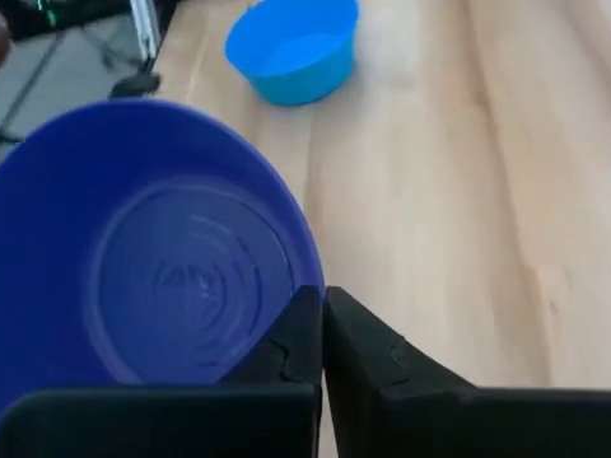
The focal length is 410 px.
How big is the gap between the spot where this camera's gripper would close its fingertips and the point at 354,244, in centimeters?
17.2

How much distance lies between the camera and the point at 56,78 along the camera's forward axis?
6.848 feet

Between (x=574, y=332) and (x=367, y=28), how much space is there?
31.1 centimetres

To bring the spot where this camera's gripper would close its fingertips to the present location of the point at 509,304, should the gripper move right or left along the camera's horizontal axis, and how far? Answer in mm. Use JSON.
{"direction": "right", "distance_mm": 108}

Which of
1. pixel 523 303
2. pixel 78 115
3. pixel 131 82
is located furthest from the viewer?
pixel 131 82

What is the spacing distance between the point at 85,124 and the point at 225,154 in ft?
0.15

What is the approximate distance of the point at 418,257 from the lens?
263 mm

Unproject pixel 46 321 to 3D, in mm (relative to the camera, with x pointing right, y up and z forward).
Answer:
(-93, -33, 143)

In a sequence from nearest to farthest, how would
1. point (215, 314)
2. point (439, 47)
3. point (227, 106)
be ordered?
point (215, 314) < point (439, 47) < point (227, 106)

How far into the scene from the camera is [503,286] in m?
0.24

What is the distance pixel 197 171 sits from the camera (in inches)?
5.64

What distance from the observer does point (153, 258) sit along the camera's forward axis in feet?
0.49

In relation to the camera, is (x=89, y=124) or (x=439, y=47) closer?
(x=89, y=124)

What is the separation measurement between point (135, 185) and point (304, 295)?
0.280 ft

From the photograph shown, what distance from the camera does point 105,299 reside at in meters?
0.15

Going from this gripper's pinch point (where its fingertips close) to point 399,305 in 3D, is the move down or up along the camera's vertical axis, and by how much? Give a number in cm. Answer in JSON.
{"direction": "down", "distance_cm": 2.7}

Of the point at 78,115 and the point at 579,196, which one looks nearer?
the point at 78,115

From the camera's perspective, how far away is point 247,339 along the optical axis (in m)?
0.14

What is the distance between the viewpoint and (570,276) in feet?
0.77

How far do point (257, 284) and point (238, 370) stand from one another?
8.0 centimetres

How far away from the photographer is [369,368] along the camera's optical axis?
6.4cm

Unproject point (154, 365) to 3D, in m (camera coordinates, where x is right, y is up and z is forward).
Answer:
(-0.056, -0.050, 0.149)

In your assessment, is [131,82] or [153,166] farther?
[131,82]

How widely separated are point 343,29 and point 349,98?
64 mm

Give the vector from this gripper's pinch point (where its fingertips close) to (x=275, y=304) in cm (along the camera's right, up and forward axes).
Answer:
(-1.6, -0.7, 3.2)

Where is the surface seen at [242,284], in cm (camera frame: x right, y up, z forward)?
(-2.2, -1.9, 14.5)

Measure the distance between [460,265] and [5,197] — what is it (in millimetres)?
230
